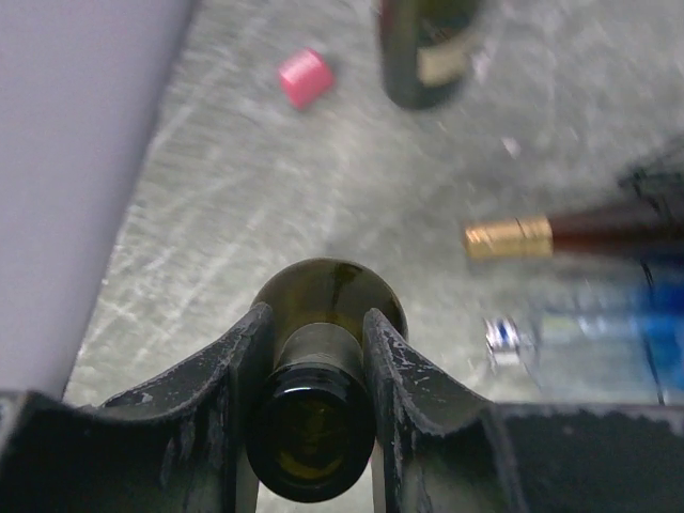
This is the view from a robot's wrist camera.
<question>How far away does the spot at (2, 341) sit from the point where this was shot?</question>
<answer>About 37.7 cm</answer>
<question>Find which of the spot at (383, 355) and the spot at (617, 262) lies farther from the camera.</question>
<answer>The spot at (617, 262)</answer>
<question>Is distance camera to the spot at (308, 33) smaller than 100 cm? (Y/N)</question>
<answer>Y</answer>
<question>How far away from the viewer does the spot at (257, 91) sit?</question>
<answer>About 43.5 cm</answer>
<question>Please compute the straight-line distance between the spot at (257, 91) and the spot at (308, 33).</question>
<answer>About 7.2 cm</answer>
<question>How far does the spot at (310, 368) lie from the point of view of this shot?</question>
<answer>About 11.0 cm</answer>
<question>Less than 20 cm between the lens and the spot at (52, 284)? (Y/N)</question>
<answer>N</answer>
